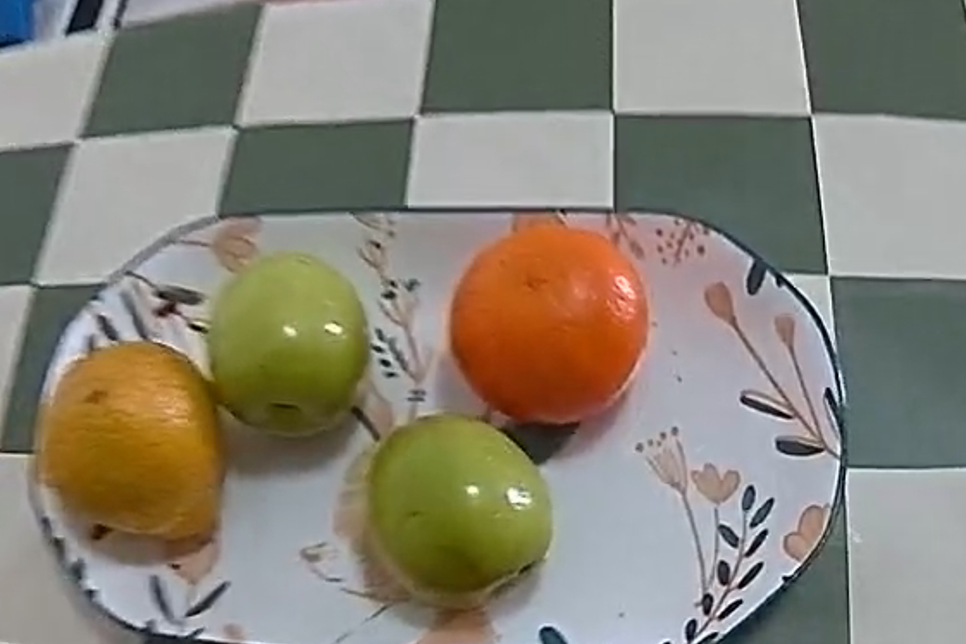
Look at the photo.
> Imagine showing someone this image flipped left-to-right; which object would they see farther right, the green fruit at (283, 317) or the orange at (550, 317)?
the green fruit
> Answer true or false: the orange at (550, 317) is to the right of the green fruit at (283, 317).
true
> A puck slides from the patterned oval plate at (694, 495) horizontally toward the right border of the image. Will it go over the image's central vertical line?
no
